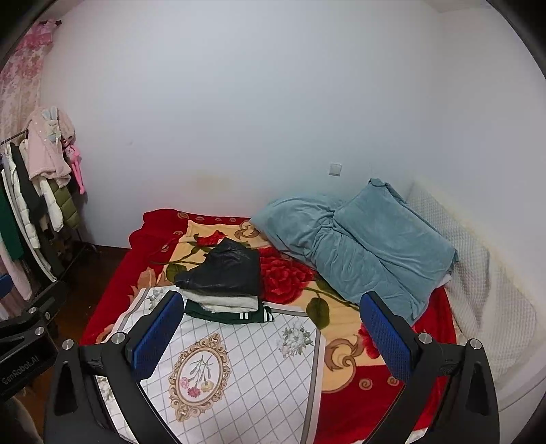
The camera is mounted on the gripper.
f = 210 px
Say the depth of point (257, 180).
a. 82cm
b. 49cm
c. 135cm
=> c.
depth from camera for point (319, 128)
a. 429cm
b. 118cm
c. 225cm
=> b.
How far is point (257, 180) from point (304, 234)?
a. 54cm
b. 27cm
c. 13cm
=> a.
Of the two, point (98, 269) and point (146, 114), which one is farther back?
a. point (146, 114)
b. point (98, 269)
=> b.
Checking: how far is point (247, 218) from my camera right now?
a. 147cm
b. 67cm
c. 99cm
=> a.
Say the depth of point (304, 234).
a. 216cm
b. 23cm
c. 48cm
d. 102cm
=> d.
